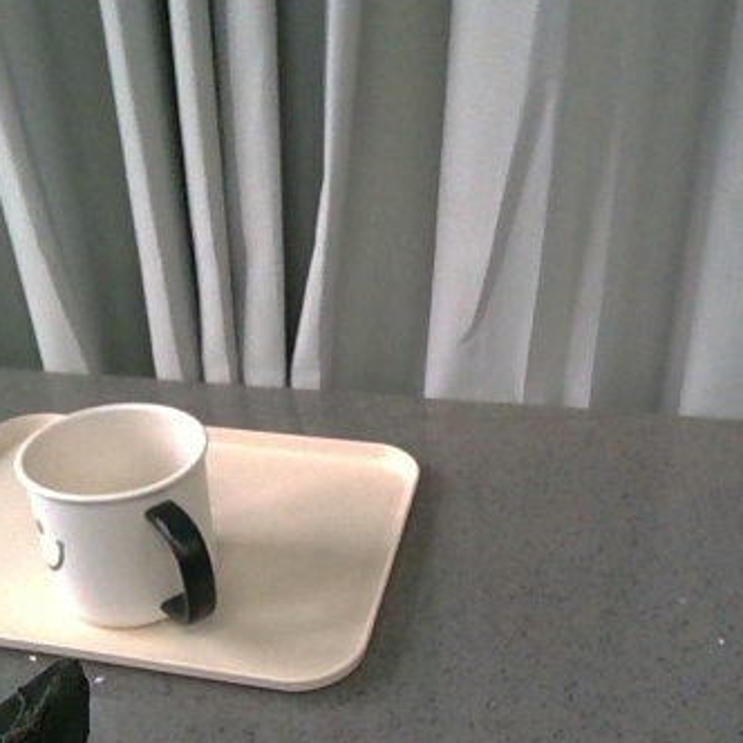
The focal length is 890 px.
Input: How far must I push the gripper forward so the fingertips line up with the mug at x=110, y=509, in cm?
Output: Roughly 28.1 cm.
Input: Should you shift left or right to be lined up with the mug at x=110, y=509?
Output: Left.
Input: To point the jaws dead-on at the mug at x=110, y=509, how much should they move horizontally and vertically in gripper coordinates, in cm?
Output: 13.8 cm left and 14.8 cm down.
